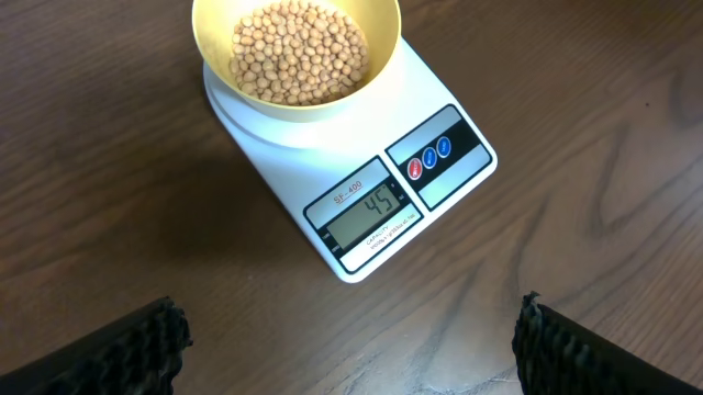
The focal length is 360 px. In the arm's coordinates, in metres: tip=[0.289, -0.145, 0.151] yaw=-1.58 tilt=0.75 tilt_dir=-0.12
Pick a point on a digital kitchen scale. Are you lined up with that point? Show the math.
Digital kitchen scale: pixel (275, 139)
Spot straight below the gripper: (330, 311)
Gap right in the image ≈ -0.040 m
Gap up in the image ≈ 0.106 m
Image right, in the arm's axes = (cos(yaw), sin(yaw)) = (cos(-1.58), sin(-1.58)) = (-0.009, -1.000)
Image up, in the arm's axes = (-sin(yaw), cos(yaw)) = (1.000, -0.009)
Move = gap right × image right + gap up × image up = -0.040 × (-0.009, -1.000) + 0.106 × (1.000, -0.009) = (0.106, 0.039) m
Target = tip + move = (0.289, -0.145) + (0.106, 0.039) = (0.395, -0.106) m
Distance to move = √(0.106² + 0.039²) = 0.113 m
Lined up (within 0.02 m)? 0.113 ≥ 0.02, so no
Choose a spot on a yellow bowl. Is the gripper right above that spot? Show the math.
Yellow bowl: pixel (211, 49)
Spot straight below the gripper: (330, 311)
Gap right in the image ≈ -0.074 m
Gap up in the image ≈ 0.141 m
Image right, in the arm's axes = (cos(yaw), sin(yaw)) = (cos(-1.58), sin(-1.58)) = (-0.009, -1.000)
Image up, in the arm's axes = (-sin(yaw), cos(yaw)) = (1.000, -0.009)
Move = gap right × image right + gap up × image up = -0.074 × (-0.009, -1.000) + 0.141 × (1.000, -0.009) = (0.142, 0.073) m
Target = tip + move = (0.289, -0.145) + (0.142, 0.073) = (0.431, -0.072) m
Distance to move = √(0.142² + 0.073²) = 0.160 m
Lined up (within 0.02 m)? 0.160 ≥ 0.02, so no
